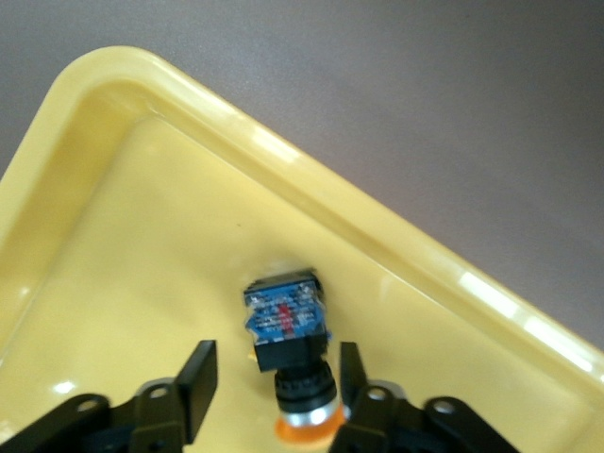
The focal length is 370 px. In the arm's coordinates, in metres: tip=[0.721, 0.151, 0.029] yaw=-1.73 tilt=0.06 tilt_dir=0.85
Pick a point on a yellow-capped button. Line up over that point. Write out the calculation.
Yellow-capped button: pixel (288, 331)
Going straight down, the gripper lands at: (280, 360)
Error right in the image ≈ 0.004 m
Error up in the image ≈ 0.014 m
Image right, in the arm's axes = (cos(yaw), sin(yaw)) = (cos(-1.73), sin(-1.73)) = (-0.159, -0.987)
Image up, in the arm's axes = (-sin(yaw), cos(yaw)) = (0.987, -0.159)
Move = error right × image right + error up × image up = 0.004 × (-0.159, -0.987) + 0.014 × (0.987, -0.159) = (0.013, -0.006) m
Goal = tip + move = (0.721, 0.151) + (0.013, -0.006) = (0.734, 0.145) m
Distance to move = √(0.013² + (-0.006)²) = 0.014 m
Lined up before moving (within 0.02 m)? 0.014 < 0.02, so yes
